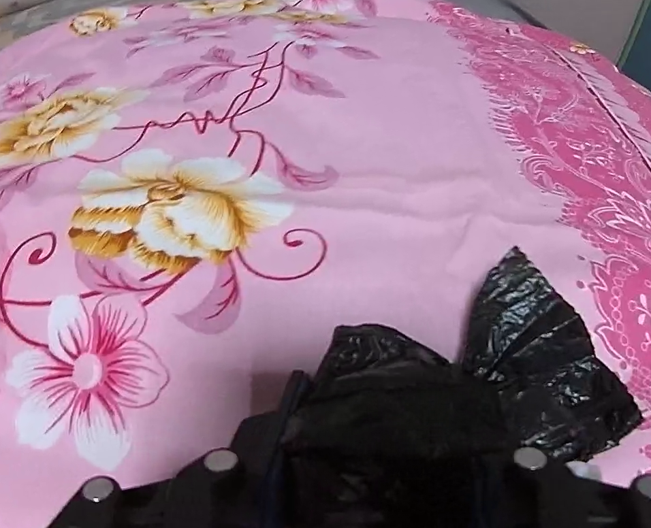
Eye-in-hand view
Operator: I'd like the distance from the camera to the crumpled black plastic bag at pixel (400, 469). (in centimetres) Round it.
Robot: I'd say 8 centimetres.
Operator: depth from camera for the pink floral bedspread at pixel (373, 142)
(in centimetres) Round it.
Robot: 21 centimetres.
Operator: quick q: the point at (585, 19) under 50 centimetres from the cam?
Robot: no
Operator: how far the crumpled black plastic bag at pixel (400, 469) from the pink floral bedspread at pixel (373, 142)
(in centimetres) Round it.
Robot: Roughly 17 centimetres.
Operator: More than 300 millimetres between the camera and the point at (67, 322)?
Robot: no
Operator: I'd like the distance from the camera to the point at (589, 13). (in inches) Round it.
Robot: That's 43 inches.
